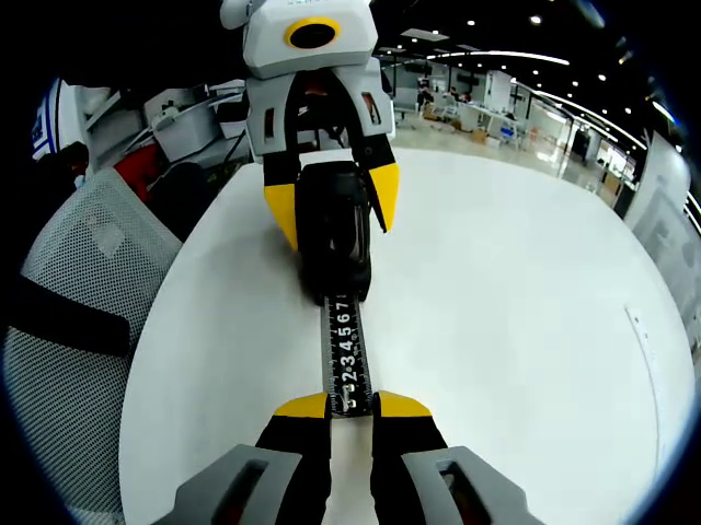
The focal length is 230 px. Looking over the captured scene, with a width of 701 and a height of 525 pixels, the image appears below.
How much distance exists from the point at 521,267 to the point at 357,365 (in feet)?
0.643

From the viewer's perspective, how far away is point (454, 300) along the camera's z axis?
17.3cm

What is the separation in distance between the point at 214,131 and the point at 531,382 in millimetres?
1561

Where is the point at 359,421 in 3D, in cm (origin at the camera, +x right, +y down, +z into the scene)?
(0.4, 8.2, 11.7)

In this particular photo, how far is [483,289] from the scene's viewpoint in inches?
7.03

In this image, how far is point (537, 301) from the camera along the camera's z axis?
0.167m

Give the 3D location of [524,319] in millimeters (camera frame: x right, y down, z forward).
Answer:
(145, 34, 156)

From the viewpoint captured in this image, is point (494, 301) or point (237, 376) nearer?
point (237, 376)

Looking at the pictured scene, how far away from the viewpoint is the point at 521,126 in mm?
2730

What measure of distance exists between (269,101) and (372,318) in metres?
0.169

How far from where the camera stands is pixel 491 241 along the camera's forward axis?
0.221 metres

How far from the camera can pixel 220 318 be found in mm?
165

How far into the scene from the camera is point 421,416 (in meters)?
0.078

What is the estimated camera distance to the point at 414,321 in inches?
6.38

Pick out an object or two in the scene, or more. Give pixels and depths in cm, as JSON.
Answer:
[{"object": "black case", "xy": [334, 234], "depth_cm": 13.9}]

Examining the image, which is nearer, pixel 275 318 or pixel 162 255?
pixel 275 318

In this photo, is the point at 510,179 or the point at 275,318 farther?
the point at 510,179

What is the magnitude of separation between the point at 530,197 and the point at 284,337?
0.442 m
